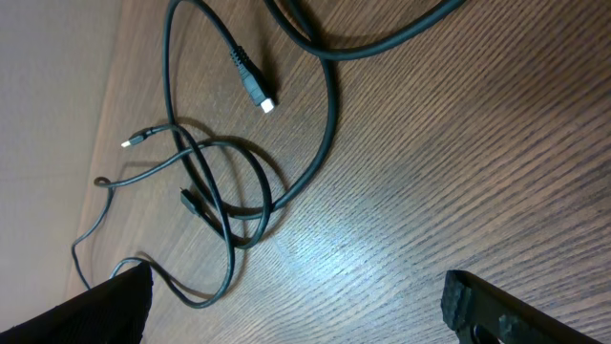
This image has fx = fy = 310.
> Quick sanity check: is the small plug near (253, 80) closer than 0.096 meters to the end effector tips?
No
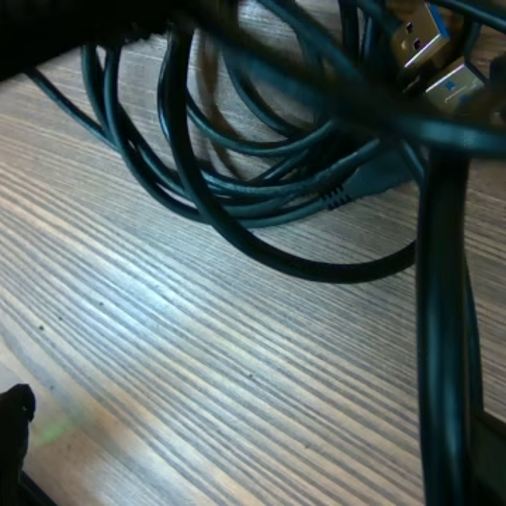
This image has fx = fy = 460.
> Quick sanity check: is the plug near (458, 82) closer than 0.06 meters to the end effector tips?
No
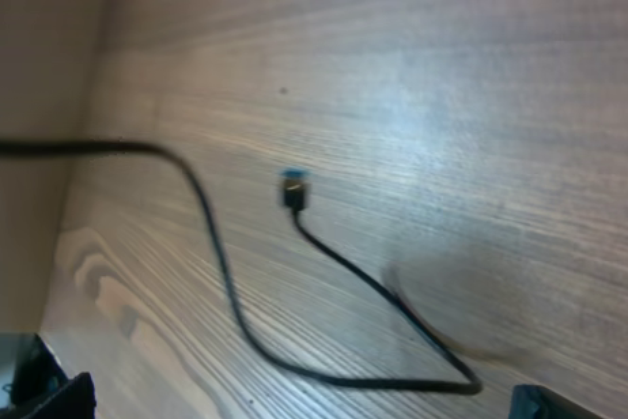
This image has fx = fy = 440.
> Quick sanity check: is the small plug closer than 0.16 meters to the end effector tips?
No
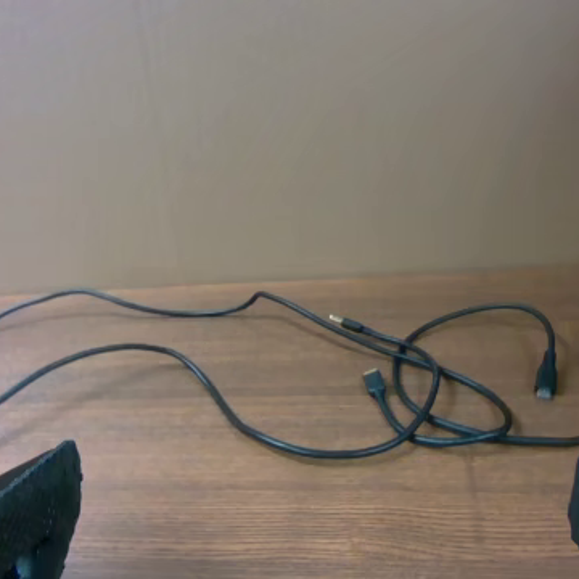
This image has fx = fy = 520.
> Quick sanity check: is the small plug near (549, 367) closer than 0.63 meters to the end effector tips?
Yes
